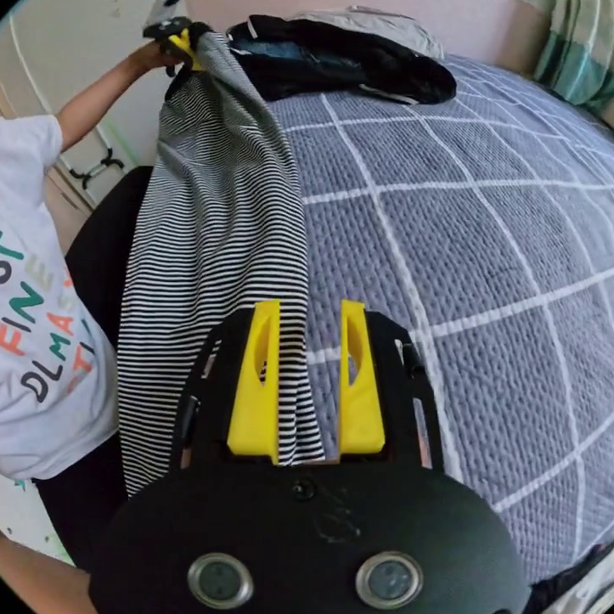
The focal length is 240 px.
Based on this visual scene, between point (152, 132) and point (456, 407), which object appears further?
point (152, 132)

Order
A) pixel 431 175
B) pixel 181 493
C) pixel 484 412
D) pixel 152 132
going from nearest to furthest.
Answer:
pixel 181 493 < pixel 484 412 < pixel 431 175 < pixel 152 132

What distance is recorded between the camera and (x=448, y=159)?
24.3 cm

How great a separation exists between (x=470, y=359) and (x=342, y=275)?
129 mm

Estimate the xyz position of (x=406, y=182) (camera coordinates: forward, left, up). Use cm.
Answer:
(23.5, -11.2, 14.3)

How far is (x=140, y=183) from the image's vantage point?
33.6cm

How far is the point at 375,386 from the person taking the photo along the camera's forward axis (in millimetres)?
74

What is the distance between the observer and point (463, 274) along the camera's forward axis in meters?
0.19

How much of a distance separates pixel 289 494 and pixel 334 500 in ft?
0.03

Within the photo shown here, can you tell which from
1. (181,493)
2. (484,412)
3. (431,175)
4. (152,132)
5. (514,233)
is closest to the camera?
(181,493)

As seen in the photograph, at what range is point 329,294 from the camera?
196 mm

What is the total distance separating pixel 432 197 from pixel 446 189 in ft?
0.09

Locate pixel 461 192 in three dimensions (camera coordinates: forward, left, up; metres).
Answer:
(0.223, -0.179, 0.135)

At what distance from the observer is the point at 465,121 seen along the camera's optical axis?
0.28 metres

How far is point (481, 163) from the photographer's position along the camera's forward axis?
0.24 m

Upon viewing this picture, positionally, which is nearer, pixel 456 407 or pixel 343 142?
pixel 456 407

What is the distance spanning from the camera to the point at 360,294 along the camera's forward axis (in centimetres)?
19.3

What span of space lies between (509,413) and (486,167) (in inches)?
11.94

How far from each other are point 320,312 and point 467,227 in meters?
0.18

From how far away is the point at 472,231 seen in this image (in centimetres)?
20.2

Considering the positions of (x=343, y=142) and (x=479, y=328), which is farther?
(x=343, y=142)

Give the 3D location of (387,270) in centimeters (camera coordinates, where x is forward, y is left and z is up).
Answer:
(19.8, -7.0, 3.2)
